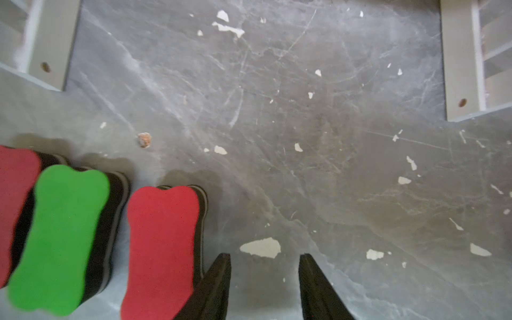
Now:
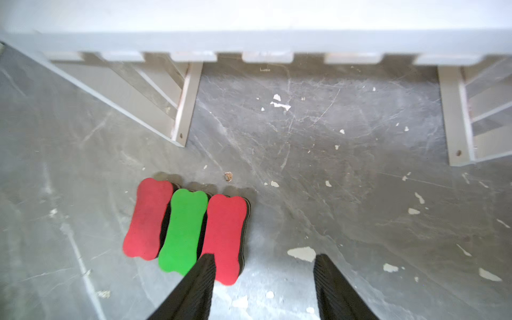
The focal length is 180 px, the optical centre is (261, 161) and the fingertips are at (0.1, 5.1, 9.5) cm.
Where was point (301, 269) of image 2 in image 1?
[259, 269]
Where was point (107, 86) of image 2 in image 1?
out of view
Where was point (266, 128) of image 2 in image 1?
[205, 64]
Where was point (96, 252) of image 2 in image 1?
out of view
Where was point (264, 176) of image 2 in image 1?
[204, 139]
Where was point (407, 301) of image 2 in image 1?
[392, 292]
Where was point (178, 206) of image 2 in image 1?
[50, 195]
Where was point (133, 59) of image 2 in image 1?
out of view
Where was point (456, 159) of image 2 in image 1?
[458, 111]
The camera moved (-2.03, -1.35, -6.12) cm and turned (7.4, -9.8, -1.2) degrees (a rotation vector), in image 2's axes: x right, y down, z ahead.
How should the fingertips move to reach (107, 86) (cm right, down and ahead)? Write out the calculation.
Same point in image 1: out of view, so can't triangulate
Estimated depth ~ 11.1 cm
Right of the camera ~ -9.6 cm
Down from the camera ~ -4.3 cm
Offset = (right, down, depth) - fingertips = (-9.6, -4.3, 11.1) - (0.1, 5.1, 9.5) = (-9.7, -9.4, 1.6) cm
Between the fingers? no
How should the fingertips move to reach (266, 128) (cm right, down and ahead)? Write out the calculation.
Same point in image 1: (205, 64)
Lens distortion: small
With the camera's turn undone = (205, 64) rotated by (-7.4, 9.8, 1.2) degrees = (241, 94)
Parallax in y = 94 - 128 = -34 px
Pixels from centre = 94 - 161 = -67 px
Depth = (focal length * move down - pixels from centre * move ahead) / parallax = (180 * (-1.35) - (-67) * (-6.12)) / (-34) = (-243 - 410.04) / (-34) = -653.04 / (-34) = 19.2 cm
Right of the camera ~ 0.5 cm
Down from the camera ~ -3.2 cm
Offset = (right, down, depth) - fingertips = (0.5, -3.2, 19.2) - (0.1, 5.1, 9.5) = (0.4, -8.3, 9.7) cm
Between the fingers? no
